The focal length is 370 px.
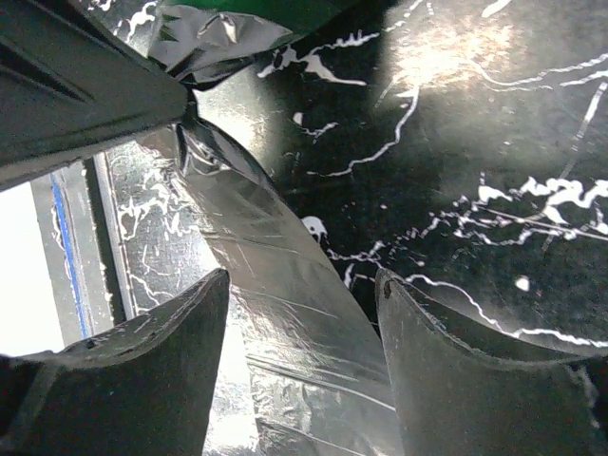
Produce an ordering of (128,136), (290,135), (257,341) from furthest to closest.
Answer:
(257,341), (290,135), (128,136)

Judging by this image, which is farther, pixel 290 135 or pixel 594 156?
pixel 290 135

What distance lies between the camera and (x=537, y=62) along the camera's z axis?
0.13 metres

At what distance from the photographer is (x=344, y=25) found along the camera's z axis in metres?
0.17

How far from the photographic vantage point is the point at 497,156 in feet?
0.46

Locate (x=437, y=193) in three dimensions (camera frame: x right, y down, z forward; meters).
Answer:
(0.054, -0.016, 0.155)

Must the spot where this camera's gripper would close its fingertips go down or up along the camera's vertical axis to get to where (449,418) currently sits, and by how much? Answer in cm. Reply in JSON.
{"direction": "down", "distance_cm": 1.9}

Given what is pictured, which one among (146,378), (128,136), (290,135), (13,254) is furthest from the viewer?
(13,254)

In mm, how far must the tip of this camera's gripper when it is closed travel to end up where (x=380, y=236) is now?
46

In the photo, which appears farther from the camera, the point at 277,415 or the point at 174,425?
the point at 277,415

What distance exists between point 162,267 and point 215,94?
136 millimetres

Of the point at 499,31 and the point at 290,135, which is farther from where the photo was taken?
the point at 290,135

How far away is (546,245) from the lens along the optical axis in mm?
135

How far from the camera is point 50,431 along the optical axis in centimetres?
5.1

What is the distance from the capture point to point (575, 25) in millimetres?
121

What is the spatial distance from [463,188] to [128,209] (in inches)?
10.00

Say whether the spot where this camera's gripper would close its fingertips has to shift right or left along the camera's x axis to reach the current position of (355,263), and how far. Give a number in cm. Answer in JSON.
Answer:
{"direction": "right", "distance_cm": 2.5}

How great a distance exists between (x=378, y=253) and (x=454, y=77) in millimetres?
80

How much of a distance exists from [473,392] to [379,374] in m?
0.13

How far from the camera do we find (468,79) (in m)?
0.14

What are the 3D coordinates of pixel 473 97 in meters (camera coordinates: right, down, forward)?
(0.064, -0.052, 0.142)

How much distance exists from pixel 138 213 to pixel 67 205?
117 millimetres

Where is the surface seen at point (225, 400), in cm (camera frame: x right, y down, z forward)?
(-5.8, 11.9, 26.2)

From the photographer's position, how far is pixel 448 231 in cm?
15.5

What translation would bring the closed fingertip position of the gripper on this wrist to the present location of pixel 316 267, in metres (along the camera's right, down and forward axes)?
(0.006, -0.001, 0.042)

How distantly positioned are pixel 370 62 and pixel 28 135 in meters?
0.13

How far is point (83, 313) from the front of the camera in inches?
14.64
